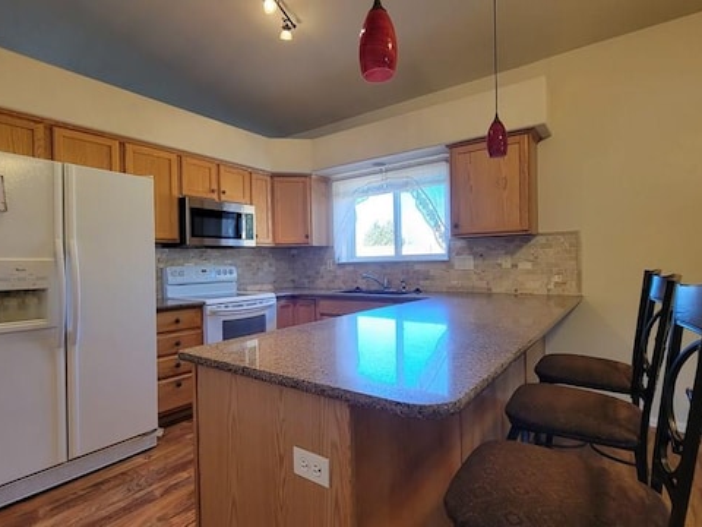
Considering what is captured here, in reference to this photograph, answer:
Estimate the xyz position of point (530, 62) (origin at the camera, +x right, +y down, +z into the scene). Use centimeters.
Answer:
(137, -155, 310)

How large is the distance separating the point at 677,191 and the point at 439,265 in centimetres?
169

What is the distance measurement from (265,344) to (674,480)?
109 cm

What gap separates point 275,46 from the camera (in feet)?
9.23

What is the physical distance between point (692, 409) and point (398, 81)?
3172 mm

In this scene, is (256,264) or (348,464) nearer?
(348,464)

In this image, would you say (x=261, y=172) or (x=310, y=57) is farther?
(x=261, y=172)

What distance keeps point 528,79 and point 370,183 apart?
162cm

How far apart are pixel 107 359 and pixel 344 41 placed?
2583mm

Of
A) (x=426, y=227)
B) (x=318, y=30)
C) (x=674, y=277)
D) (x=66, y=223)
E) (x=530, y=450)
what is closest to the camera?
(x=530, y=450)

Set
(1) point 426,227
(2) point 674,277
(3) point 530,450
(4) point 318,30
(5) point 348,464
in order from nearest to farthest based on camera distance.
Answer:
(5) point 348,464, (3) point 530,450, (2) point 674,277, (4) point 318,30, (1) point 426,227

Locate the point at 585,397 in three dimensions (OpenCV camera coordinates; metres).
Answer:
(0.88, 0.50, 1.53)

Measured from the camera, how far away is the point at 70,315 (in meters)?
2.03

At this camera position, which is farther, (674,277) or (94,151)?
(94,151)

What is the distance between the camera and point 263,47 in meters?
2.82

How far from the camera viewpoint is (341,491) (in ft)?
2.84

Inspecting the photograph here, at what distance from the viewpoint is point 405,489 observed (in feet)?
3.71

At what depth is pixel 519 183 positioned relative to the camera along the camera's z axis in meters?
2.94

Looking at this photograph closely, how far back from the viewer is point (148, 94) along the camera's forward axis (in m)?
3.39

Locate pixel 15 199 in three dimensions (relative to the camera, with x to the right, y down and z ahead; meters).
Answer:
(-1.68, -0.32, 1.88)

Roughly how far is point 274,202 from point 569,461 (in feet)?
11.4

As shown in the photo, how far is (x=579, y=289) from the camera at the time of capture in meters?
2.96

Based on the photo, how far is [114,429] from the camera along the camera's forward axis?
224cm
